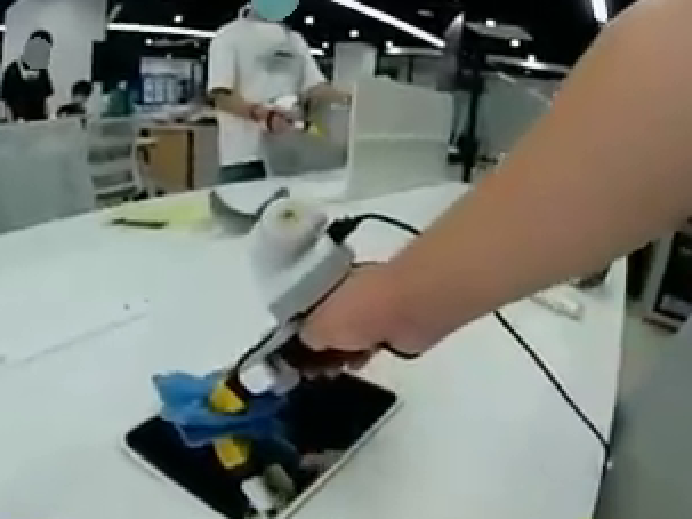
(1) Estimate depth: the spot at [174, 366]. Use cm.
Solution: Maybe 49.5 centimeters.
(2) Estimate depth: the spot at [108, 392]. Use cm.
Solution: Maybe 43.4 centimeters.
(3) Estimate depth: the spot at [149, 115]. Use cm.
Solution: Maybe 504.9 centimeters.
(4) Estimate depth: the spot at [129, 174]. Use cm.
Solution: Maybe 311.8 centimeters.
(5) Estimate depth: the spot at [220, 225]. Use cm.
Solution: Maybe 102.8 centimeters.
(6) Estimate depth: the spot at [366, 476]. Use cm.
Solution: Maybe 37.0 centimeters.
